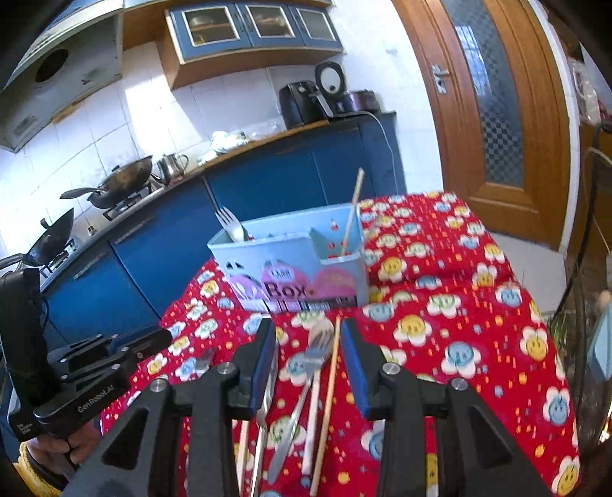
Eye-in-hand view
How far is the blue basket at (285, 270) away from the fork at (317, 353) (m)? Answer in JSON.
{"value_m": 0.098}
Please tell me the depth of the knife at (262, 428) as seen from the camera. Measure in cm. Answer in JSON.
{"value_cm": 17.2}
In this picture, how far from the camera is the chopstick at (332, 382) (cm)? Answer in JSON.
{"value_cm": 19.6}
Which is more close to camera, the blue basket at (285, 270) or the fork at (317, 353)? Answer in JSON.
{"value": "fork"}
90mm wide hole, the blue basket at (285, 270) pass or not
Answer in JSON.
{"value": false}
